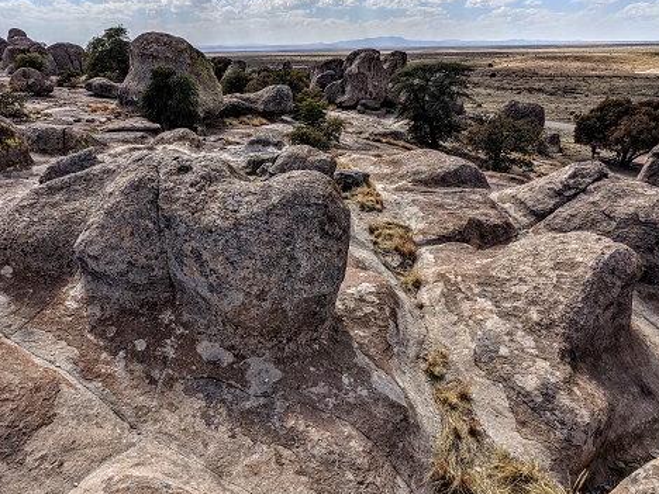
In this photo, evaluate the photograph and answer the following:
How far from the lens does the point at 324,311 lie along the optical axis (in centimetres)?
898

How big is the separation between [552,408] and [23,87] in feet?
144

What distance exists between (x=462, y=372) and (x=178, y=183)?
7499mm

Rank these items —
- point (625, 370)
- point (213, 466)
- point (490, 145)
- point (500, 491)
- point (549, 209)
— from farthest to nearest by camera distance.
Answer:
point (490, 145)
point (549, 209)
point (625, 370)
point (500, 491)
point (213, 466)

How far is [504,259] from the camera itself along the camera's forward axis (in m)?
13.1

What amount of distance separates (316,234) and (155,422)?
4.28m

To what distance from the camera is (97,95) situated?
40079 millimetres

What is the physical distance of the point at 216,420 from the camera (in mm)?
7374

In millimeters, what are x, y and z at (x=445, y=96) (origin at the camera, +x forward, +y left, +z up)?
(38736, -9837, 13120)

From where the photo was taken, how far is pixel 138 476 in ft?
18.4

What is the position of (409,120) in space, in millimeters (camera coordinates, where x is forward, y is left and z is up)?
(41671, -7241, 11949)

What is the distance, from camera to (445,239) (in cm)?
1535

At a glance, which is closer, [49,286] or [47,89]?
[49,286]

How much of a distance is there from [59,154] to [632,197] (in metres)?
22.8

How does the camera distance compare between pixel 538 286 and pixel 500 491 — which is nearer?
pixel 500 491

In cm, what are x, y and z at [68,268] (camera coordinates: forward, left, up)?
(930, 584, -47)

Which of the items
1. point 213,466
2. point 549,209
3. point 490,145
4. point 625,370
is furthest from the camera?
point 490,145

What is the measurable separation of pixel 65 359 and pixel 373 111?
54.7 meters

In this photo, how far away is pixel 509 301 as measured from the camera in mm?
11765

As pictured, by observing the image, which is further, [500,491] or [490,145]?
[490,145]

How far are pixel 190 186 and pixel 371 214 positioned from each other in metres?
9.53

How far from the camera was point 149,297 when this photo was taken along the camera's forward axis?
887 cm

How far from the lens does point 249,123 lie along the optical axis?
119ft
